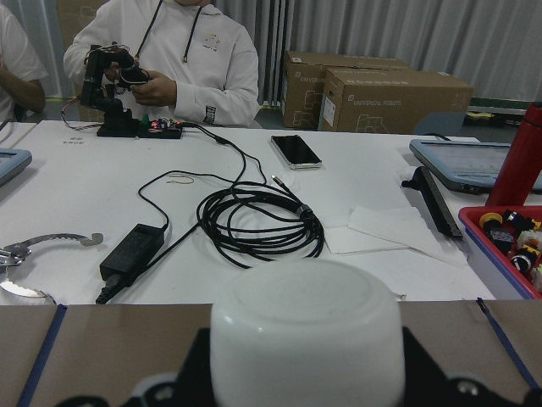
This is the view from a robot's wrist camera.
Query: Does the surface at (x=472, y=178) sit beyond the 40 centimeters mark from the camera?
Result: yes
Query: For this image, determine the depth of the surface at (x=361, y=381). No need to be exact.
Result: approximately 11 centimeters
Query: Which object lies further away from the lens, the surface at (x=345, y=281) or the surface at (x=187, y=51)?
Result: the surface at (x=187, y=51)
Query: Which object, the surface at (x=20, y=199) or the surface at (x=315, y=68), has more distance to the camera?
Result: the surface at (x=315, y=68)
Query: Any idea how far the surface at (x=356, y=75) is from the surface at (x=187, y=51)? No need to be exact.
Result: approximately 156 centimeters
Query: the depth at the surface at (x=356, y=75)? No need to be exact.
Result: approximately 254 centimeters
